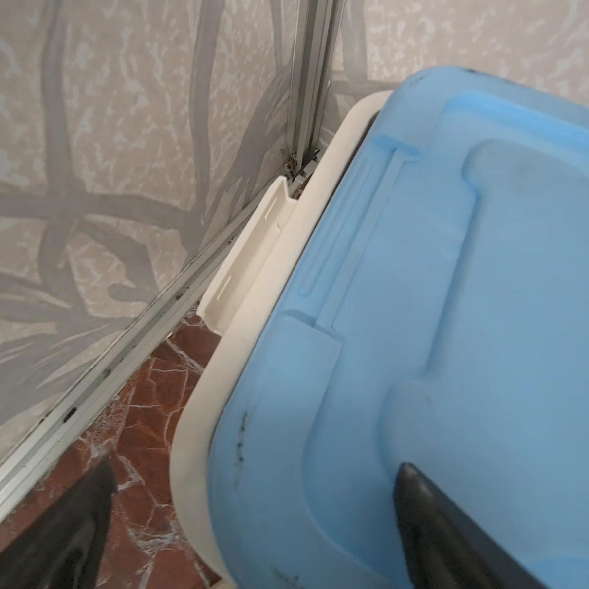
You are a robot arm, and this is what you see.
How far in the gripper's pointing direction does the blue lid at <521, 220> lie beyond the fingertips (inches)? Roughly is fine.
approx. 3 in
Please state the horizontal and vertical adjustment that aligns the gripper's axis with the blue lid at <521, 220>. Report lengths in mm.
113 mm to the right, 52 mm up
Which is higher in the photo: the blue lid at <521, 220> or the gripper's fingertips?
the blue lid at <521, 220>
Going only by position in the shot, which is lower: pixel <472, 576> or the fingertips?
pixel <472, 576>
